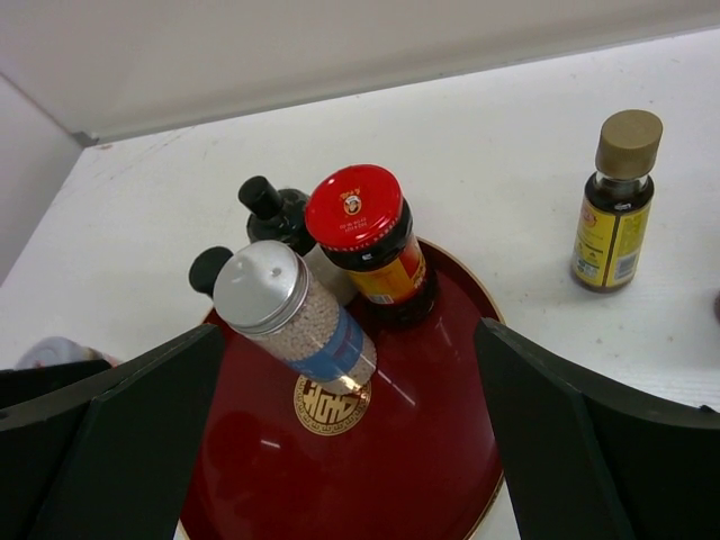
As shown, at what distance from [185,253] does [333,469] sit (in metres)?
0.320

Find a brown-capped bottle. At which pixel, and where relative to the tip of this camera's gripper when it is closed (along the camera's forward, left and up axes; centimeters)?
(613, 209), offset (11.0, -15.4, 5.7)

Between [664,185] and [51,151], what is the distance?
3.003ft

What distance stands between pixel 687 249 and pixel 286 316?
1.007 ft

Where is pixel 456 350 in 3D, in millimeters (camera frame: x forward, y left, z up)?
(354, -75, -61)

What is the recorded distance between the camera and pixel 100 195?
2.174 ft

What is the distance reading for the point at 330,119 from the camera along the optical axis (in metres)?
0.561

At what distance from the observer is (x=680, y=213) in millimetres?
350

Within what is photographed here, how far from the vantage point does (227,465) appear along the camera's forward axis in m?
0.372

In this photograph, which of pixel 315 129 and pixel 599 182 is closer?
pixel 599 182

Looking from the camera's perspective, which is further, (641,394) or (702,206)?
(702,206)

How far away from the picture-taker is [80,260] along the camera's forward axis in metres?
0.598

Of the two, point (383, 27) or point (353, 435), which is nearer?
point (353, 435)

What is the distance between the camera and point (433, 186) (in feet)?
1.477

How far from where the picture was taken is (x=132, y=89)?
68.7cm

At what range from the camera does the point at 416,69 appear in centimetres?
56.3

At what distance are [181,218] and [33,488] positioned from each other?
21.37 inches

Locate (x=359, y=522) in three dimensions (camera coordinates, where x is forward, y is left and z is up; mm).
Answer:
(315, 2, -178)
